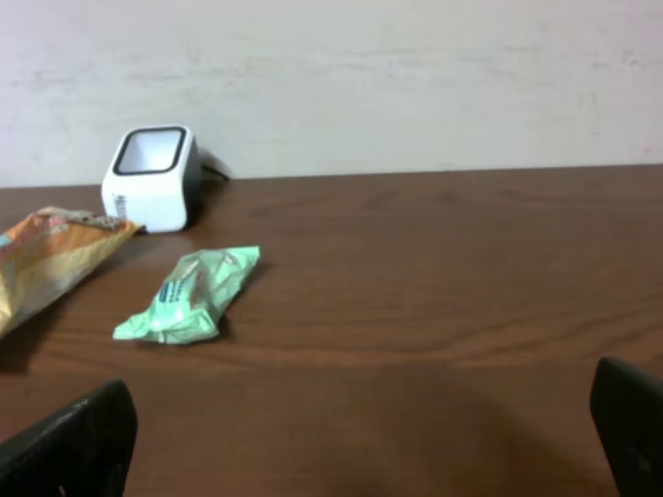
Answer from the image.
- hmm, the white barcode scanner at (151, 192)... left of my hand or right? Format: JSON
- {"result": "left"}
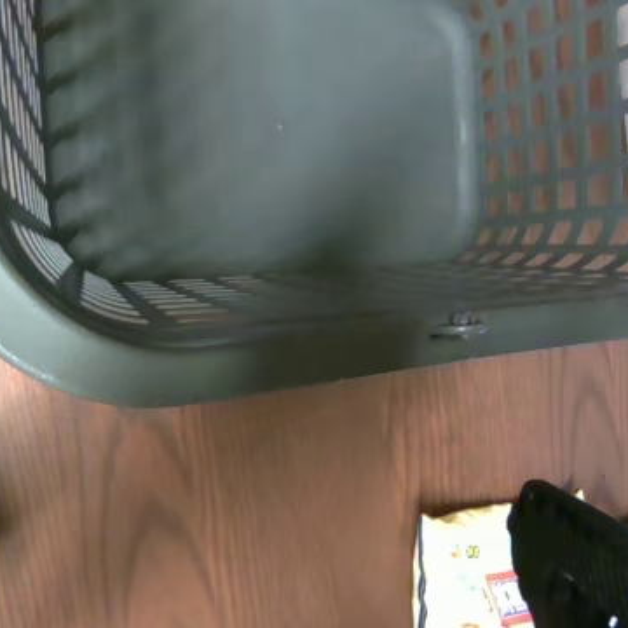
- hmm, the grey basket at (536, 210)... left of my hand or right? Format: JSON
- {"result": "right"}
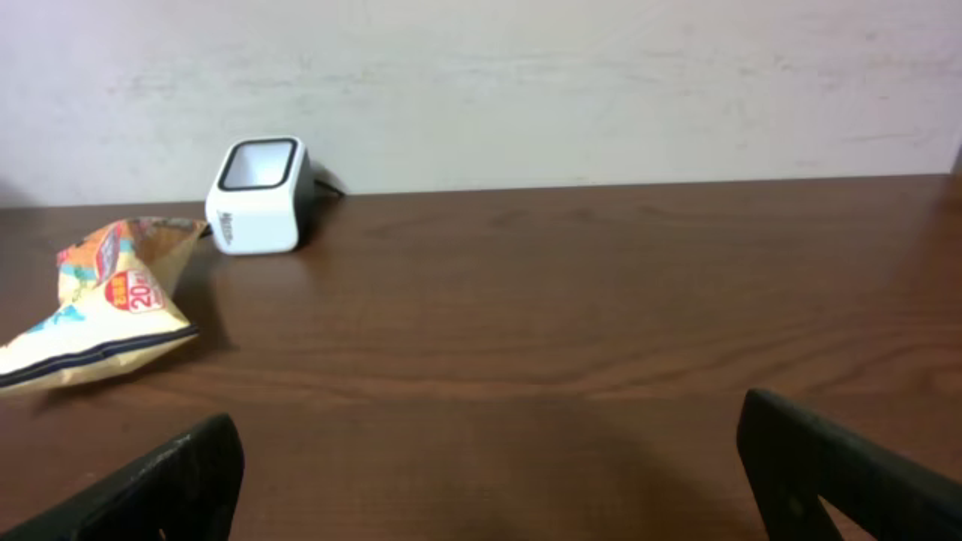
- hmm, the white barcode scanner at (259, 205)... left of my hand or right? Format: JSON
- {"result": "left"}
